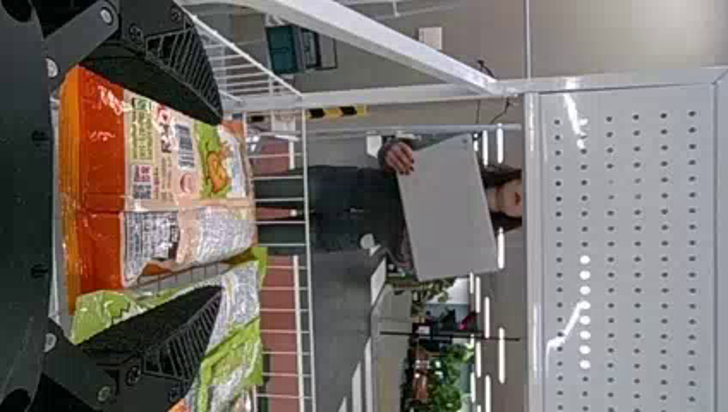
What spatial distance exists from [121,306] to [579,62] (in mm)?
2160

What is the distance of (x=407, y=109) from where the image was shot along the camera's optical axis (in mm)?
2048

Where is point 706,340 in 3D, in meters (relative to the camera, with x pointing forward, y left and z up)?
(0.381, -0.354, -0.141)

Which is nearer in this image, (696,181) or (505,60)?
(696,181)

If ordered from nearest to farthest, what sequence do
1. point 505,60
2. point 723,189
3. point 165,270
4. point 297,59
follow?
1. point 165,270
2. point 723,189
3. point 297,59
4. point 505,60

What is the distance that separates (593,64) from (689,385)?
1.865 meters

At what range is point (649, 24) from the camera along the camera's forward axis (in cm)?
177.1

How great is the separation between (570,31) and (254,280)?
81.81 inches

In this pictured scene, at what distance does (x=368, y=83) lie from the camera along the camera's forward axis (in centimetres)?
202.6

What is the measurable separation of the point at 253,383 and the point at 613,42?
7.147ft

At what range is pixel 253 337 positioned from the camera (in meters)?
0.385

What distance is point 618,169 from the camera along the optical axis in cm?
38.0

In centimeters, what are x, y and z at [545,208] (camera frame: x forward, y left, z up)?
(39.4, -19.2, -0.4)

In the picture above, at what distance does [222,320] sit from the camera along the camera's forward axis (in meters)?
0.327

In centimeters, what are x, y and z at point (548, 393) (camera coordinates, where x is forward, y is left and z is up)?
(40.0, -20.0, -20.6)

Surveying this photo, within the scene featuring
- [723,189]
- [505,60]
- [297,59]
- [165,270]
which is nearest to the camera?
[165,270]

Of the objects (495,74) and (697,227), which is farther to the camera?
(495,74)

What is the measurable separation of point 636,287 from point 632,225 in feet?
0.215

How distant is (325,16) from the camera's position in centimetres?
22.1

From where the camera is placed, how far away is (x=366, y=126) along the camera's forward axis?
220.1 cm

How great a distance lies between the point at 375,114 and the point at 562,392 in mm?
1884

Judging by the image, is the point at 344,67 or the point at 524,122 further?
the point at 344,67

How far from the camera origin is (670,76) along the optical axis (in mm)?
368
